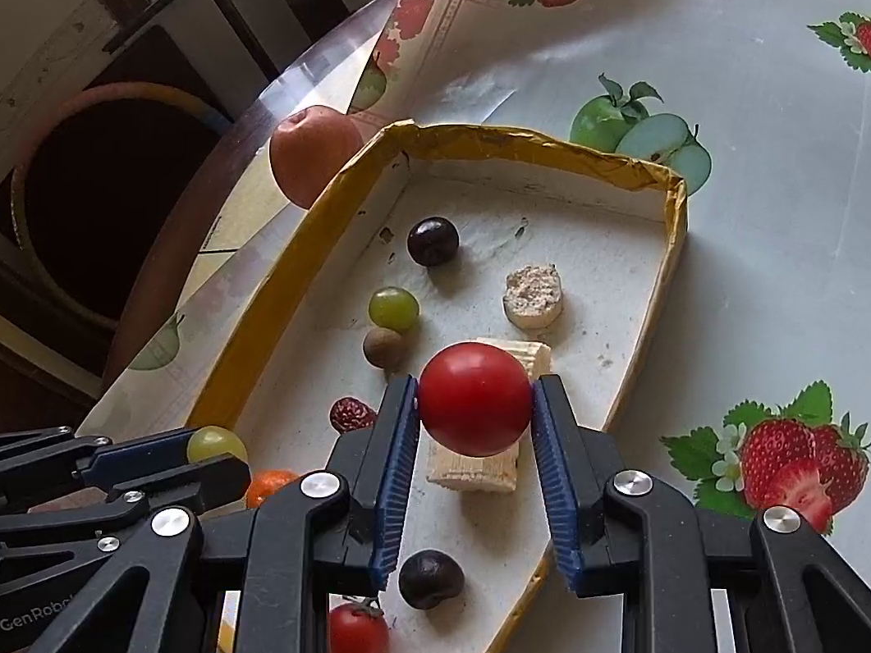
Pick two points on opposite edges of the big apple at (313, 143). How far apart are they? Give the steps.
Physical size ≈ 6.7 cm
Edge pixels: (277, 185), (340, 112)
Apparent size = √((340 − 277)² + (185 − 112)²) = 96 px
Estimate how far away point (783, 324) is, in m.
0.202
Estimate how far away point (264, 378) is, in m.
0.265
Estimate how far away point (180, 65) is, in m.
1.043
